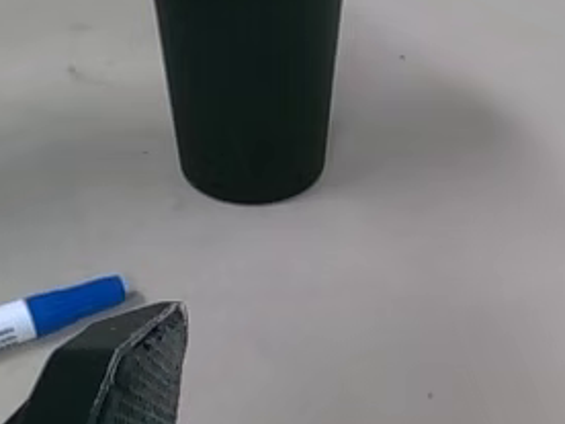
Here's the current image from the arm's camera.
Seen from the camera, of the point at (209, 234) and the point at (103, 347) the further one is the point at (209, 234).
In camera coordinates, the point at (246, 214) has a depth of 12.0 inches.
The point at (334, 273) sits 10.9 inches from the camera.
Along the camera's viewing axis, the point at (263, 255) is 11.3 inches out.
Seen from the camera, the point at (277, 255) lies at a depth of 11.3 inches.
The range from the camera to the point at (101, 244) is 11.5 inches.
